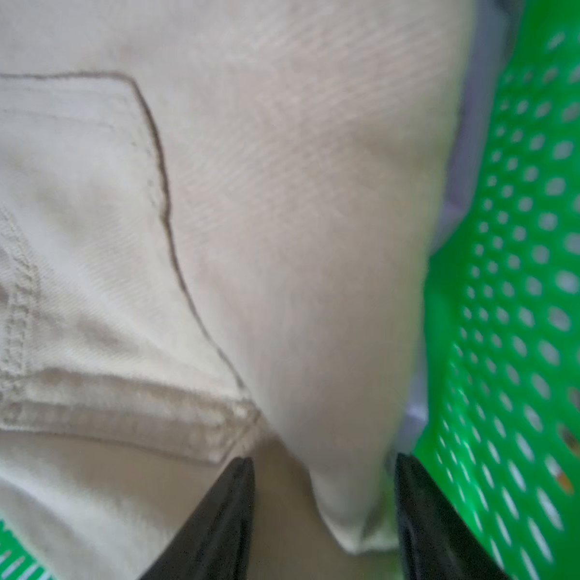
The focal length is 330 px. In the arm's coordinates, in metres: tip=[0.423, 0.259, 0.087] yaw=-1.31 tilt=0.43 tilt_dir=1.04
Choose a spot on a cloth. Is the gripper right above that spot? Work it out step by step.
Cloth: at (156, 180)
Going straight down, the gripper lands at: (328, 474)
Gap right in the image ≈ -0.042 m
Gap up in the image ≈ 0.078 m
Image right, in the arm's axes = (cos(yaw), sin(yaw)) = (cos(-1.31), sin(-1.31)) = (0.258, -0.966)
Image up, in the arm's axes = (-sin(yaw), cos(yaw)) = (0.966, 0.258)
Move = gap right · image right + gap up · image up = -0.042 · (0.258, -0.966) + 0.078 · (0.966, 0.258) = (0.065, 0.061) m
Goal = tip + move = (0.423, 0.259) + (0.065, 0.061) = (0.488, 0.320) m
Distance to move = √(0.065² + 0.061²) = 0.089 m
Lined up (within 0.02 m)? 0.089 ≥ 0.02, so no
